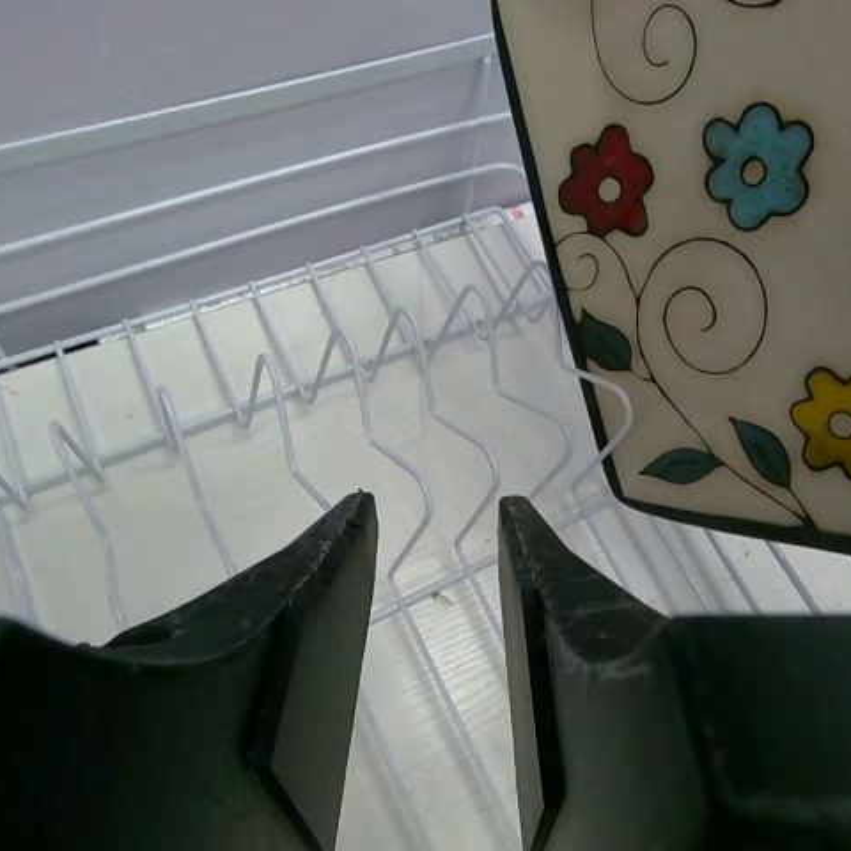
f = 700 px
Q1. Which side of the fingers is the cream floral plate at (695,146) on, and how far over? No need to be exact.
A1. Should be 8 centimeters to the right.

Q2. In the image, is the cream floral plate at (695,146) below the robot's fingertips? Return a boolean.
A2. False.

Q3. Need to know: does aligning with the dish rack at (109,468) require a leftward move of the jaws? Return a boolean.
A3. True

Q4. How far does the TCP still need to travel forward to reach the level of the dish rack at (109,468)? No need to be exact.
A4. Looks like 9 centimeters.

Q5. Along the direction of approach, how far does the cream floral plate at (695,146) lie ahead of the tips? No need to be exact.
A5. Close to 13 centimeters.

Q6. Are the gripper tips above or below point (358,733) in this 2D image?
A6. The gripper tips appear above point (358,733) in the 2D image.

